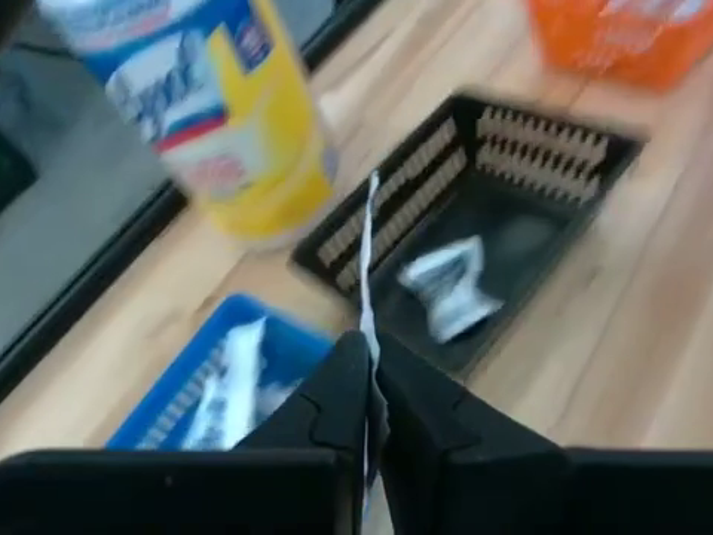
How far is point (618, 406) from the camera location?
226mm

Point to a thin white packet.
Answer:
(369,254)

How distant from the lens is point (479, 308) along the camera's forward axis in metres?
0.271

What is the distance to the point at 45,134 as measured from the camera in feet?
9.333

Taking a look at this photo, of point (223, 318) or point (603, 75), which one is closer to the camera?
point (223, 318)

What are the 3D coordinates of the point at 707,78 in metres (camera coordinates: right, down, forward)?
(0.228, -0.123, 0.328)

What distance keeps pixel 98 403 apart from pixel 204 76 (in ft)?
0.743

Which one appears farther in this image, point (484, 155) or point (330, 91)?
point (330, 91)

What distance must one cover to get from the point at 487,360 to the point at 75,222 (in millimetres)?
2343

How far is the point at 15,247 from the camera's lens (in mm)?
2166

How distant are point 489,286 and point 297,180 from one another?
13.6cm

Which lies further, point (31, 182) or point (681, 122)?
point (31, 182)

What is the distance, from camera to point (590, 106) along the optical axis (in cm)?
34.3

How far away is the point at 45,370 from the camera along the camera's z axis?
34.9 centimetres

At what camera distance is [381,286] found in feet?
0.992

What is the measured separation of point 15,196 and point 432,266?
3142mm

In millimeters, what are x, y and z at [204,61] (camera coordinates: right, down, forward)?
(-77, -104, 238)

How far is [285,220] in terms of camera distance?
1.073ft
